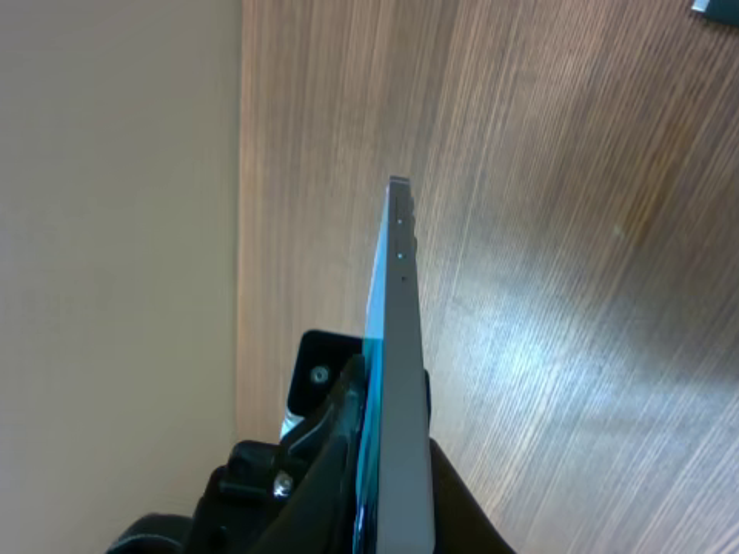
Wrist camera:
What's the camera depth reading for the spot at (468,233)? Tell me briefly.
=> I'd say 36.0 centimetres.
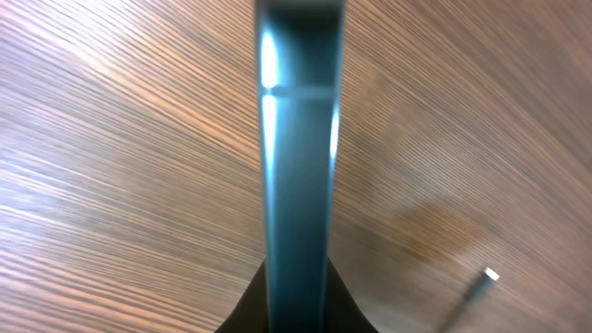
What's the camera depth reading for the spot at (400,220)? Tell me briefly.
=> I'd say 25.3 centimetres.
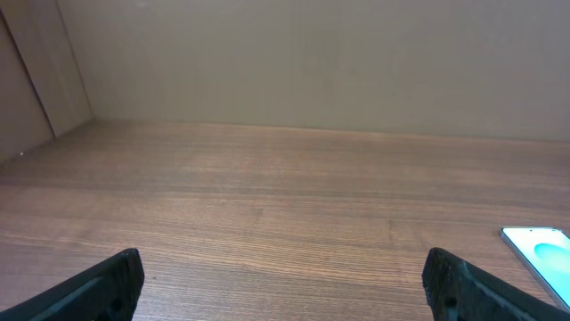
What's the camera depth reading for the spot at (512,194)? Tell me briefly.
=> I'd say 42.2 centimetres.
